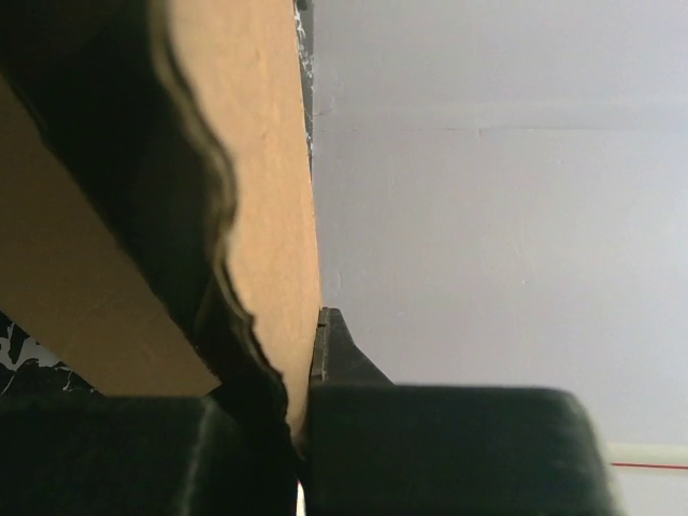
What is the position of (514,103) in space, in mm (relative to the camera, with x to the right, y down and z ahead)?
(226, -205, 620)

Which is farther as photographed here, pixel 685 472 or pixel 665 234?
pixel 665 234

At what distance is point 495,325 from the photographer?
597 millimetres

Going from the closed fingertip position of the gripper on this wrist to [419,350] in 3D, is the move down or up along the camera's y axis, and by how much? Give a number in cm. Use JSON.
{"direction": "down", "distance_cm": 10.2}

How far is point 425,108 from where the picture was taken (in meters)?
0.638

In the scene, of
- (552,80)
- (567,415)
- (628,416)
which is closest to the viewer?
(567,415)

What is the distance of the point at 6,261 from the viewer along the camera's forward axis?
0.421ft

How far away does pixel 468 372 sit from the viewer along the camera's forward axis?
1.955 feet

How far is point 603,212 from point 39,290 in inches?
24.43

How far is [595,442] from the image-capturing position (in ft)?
0.104

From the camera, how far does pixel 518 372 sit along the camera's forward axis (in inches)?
23.08

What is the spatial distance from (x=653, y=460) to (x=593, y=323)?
0.708 ft

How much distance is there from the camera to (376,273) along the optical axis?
0.627 meters

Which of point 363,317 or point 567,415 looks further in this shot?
point 363,317

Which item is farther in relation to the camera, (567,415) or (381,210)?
(381,210)

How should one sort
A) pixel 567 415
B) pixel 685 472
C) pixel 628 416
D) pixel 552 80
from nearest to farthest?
1. pixel 567 415
2. pixel 685 472
3. pixel 628 416
4. pixel 552 80

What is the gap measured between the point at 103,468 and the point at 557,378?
632 millimetres

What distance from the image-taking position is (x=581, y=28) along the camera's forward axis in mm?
615

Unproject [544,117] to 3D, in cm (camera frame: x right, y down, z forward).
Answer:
(26.3, -18.4, 61.2)

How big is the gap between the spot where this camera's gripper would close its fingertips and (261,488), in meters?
0.095

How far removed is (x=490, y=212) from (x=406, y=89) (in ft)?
0.672

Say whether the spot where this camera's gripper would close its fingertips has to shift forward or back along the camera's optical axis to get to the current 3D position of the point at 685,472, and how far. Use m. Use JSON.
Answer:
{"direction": "forward", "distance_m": 0.236}

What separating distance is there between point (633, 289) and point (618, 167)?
156 mm

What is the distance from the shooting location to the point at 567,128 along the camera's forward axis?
1.989ft

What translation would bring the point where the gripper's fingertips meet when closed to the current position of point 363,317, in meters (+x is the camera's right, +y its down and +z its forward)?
(0.035, 0.061, 0.475)

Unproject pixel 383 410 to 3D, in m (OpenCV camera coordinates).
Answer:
(0.003, 0.011, 0.033)

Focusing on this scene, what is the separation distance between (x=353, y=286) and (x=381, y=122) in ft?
0.755
